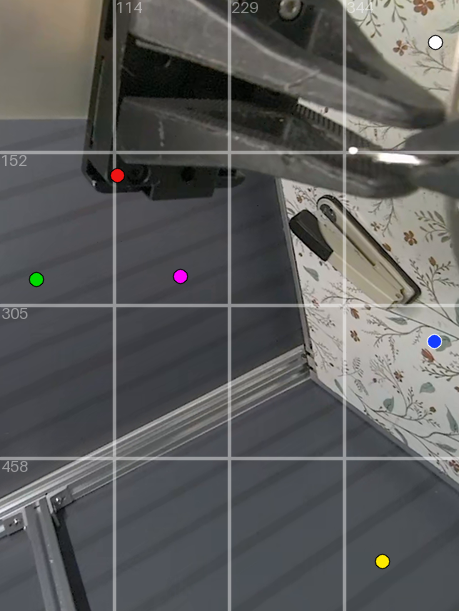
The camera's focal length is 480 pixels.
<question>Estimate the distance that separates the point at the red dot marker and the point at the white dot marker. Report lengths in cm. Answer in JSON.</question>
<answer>{"value_cm": 38}</answer>
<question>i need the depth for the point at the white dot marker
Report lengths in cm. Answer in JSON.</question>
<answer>{"value_cm": 41}</answer>
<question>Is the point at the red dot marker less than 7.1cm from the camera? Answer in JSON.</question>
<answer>{"value": false}</answer>
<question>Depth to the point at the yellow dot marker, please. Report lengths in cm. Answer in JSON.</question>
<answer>{"value_cm": 70}</answer>
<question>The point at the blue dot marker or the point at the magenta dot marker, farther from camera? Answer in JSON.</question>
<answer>{"value": "point at the magenta dot marker"}</answer>
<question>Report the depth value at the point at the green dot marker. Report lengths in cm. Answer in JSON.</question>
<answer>{"value_cm": 66}</answer>
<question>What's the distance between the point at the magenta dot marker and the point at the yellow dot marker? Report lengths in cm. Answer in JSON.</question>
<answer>{"value_cm": 41}</answer>
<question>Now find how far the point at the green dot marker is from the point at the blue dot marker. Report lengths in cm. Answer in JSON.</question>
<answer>{"value_cm": 47}</answer>
